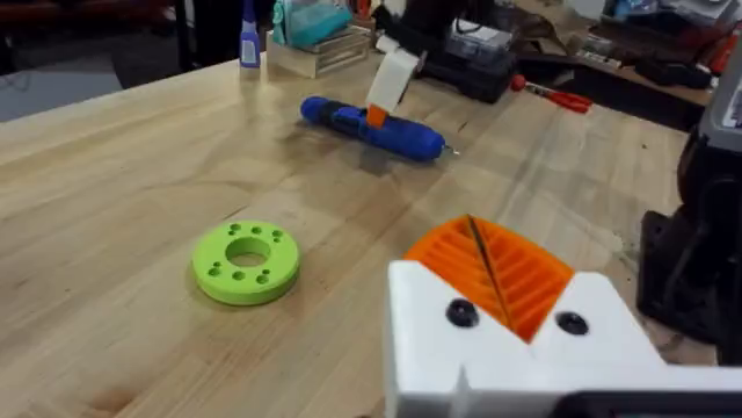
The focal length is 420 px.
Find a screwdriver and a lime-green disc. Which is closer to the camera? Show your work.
Screwdriver: at (573, 102), depth ≈ 82.8 cm
Lime-green disc: at (240, 285), depth ≈ 33.4 cm
Depths: 33.4 < 82.8
Closer: lime-green disc
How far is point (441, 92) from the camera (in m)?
0.798
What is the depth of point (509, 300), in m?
0.125
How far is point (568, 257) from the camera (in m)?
0.457
